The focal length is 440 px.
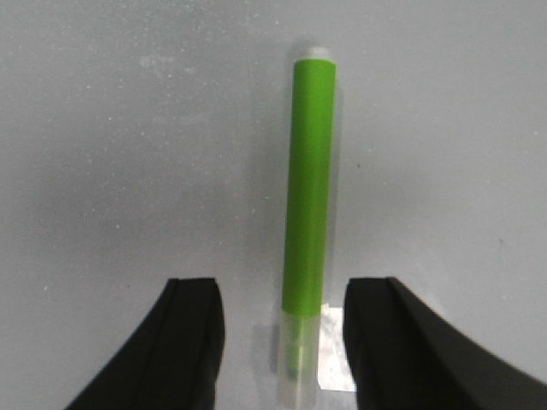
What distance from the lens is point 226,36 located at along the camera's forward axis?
174 millimetres

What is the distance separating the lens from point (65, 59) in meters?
0.175

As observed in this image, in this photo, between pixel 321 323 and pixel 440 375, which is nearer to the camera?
pixel 440 375

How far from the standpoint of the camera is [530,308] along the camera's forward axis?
179 millimetres

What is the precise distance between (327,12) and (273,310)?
122 millimetres

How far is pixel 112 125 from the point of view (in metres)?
0.176

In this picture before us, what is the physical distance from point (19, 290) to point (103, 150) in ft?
0.217

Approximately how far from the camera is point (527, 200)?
17.7cm

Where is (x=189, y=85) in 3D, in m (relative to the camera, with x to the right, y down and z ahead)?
(-0.034, -0.048, 0.175)

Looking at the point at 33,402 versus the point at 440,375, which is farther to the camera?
the point at 33,402

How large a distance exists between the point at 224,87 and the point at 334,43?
47mm

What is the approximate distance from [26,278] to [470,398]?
0.171 meters

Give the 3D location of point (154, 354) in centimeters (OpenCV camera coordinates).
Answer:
(-2.2, 2.8, 8.3)

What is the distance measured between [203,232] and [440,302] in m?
0.100

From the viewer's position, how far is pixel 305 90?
162 millimetres

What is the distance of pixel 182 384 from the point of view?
7.6cm

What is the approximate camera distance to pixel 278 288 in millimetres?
179

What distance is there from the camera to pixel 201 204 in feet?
0.582

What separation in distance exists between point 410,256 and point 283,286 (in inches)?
2.09

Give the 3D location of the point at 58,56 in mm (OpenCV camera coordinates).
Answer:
(-86, -59, 174)

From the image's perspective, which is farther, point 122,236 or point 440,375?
point 122,236
